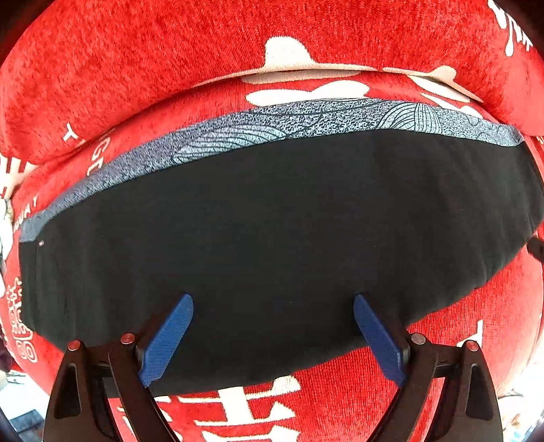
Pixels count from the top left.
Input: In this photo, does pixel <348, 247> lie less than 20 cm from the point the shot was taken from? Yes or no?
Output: yes
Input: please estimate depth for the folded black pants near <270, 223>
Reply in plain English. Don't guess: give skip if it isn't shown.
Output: The estimated depth of the folded black pants near <270, 223> from the camera is 13.5 cm.
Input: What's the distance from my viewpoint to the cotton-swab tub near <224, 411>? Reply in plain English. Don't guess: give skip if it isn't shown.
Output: skip
